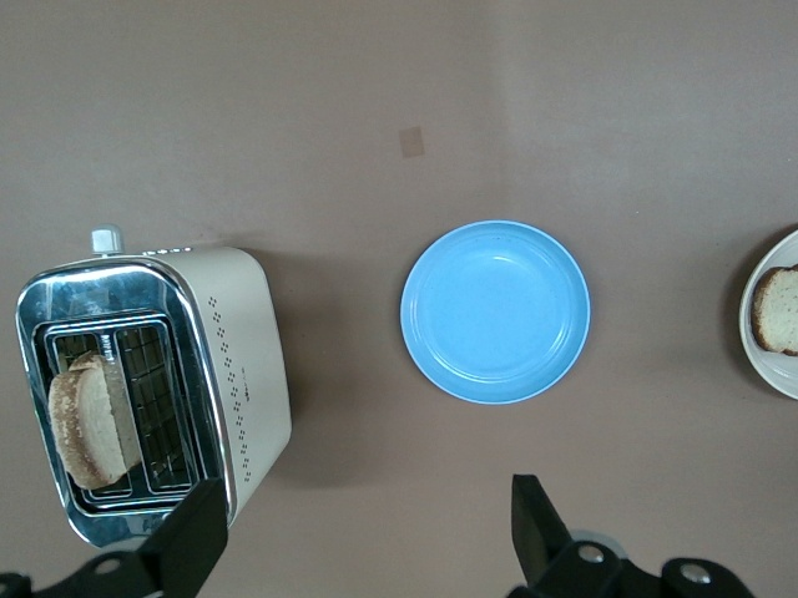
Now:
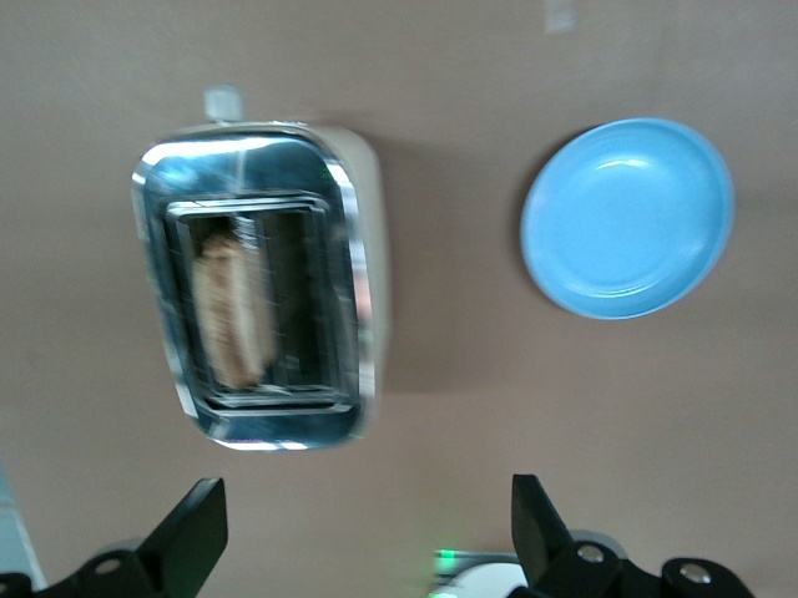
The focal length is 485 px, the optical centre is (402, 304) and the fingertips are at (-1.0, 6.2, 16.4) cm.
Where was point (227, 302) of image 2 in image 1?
[75, 410]
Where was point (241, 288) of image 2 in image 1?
[95, 396]
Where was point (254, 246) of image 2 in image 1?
[113, 358]
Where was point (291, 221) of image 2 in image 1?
[151, 334]
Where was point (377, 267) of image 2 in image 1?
[257, 369]
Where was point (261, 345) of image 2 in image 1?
[124, 447]
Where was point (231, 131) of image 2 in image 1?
[94, 264]
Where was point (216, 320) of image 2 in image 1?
[66, 428]
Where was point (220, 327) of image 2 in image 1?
[69, 433]
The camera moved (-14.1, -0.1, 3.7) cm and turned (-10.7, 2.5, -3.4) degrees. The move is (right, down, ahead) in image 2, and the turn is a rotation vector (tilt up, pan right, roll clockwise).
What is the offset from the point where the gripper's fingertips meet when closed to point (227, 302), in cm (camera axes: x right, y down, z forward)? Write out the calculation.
Match in image 1: (75, 410)
Lens distortion: small
Without the rotation = (75, 410) rotated by (10.7, -2.5, 3.4) degrees = (47, 299)
Shift in x = 47 - 227 = -180 px
Pixels from centre = 47 - 402 = -355 px
Depth = (focal length * move right - pixels from centre * move ahead) / shift = (485 * (-14.1) - (-355) * 3.7) / (-180) = (-6838.5 - (-1313.5)) / (-180) = -5525 / (-180) = 30.7 cm
Right of the camera = (x - centre x) * depth / focal length = (227 - 402) * 30.7 / 485 = -11.1 cm
Down from the camera = (y - centre y) * depth / focal length = (302 - 304) * 30.7 / 485 = -0.1 cm
From the fingertips = (right, down, depth) - fingertips = (-11.1, -0.1, 30.7) - (-1.0, 6.2, 16.4) = (-10.1, -6.3, 14.3) cm
Would the fingertips close on that exact spot? no
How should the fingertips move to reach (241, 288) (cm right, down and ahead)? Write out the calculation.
Match in image 1: (95, 396)
Lens distortion: small
Without the rotation = (95, 396) rotated by (10.7, -2.5, 3.4) degrees = (67, 287)
Shift in x = 67 - 241 = -174 px
Pixels from centre = 67 - 402 = -335 px
Depth = (focal length * move right - pixels from centre * move ahead) / shift = (485 * (-14.1) - (-335) * 3.7) / (-174) = (-6838.5 - (-1239.5)) / (-174) = -5599 / (-174) = 32.2 cm
Right of the camera = (x - centre x) * depth / focal length = (241 - 402) * 32.2 / 485 = -10.7 cm
Down from the camera = (y - centre y) * depth / focal length = (288 - 304) * 32.2 / 485 = -1.1 cm
From the fingertips = (right, down, depth) - fingertips = (-10.7, -1.1, 32.2) - (-1.0, 6.2, 16.4) = (-9.7, -7.3, 15.8) cm
Would the fingertips close on that exact spot? no
